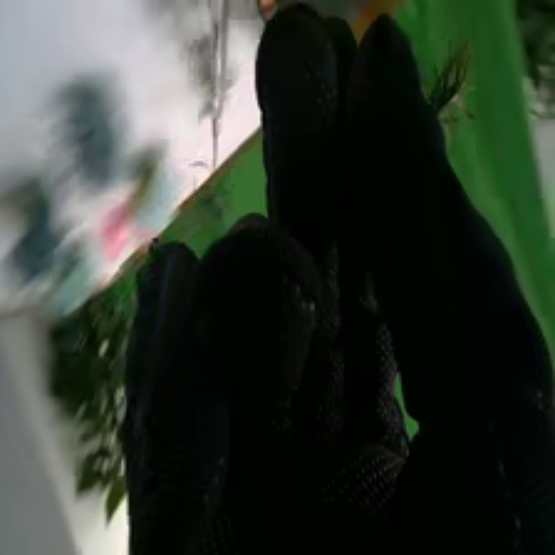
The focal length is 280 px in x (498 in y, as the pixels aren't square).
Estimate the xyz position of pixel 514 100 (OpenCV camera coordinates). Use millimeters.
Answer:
(998, -421, 1184)

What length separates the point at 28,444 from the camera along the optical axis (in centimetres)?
226.7

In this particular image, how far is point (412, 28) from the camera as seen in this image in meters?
1.224

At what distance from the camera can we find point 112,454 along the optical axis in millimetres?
2717

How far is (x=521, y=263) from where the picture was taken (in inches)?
49.70

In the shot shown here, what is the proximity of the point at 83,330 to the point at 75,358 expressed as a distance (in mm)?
152

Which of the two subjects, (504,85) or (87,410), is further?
(87,410)

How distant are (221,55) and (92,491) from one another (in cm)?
318.0

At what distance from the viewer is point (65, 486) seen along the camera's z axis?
241.1cm

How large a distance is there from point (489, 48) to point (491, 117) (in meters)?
0.162

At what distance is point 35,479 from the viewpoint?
2.283 metres

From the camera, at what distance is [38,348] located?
2464 millimetres

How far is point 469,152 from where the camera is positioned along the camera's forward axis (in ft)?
4.023

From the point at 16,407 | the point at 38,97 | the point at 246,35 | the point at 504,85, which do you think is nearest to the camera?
the point at 38,97

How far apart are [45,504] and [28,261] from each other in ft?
9.739

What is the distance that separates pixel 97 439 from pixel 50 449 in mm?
363

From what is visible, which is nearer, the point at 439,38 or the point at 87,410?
the point at 439,38

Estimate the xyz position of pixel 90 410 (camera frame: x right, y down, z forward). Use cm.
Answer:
(-181.4, 72.4, 265.2)

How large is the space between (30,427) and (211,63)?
117.05 inches

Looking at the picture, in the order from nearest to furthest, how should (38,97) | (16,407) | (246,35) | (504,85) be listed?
1. (38,97)
2. (246,35)
3. (504,85)
4. (16,407)

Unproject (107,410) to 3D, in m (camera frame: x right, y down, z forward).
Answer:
(-1.688, 0.741, 2.720)

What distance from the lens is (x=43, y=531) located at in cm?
229.7
